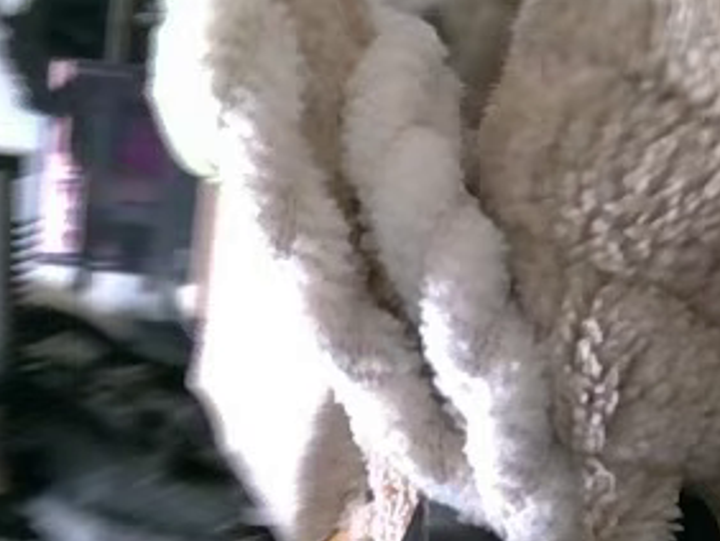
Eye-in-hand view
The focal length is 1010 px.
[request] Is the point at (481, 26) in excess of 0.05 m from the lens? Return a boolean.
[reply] true
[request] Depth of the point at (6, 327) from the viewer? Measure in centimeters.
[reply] 21.2 cm
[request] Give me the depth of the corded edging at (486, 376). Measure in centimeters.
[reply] 6.5 cm
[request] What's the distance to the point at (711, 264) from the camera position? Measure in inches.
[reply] 2.6 in
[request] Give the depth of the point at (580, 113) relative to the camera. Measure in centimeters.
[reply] 7.1 cm
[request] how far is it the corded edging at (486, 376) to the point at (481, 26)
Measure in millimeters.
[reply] 35 mm
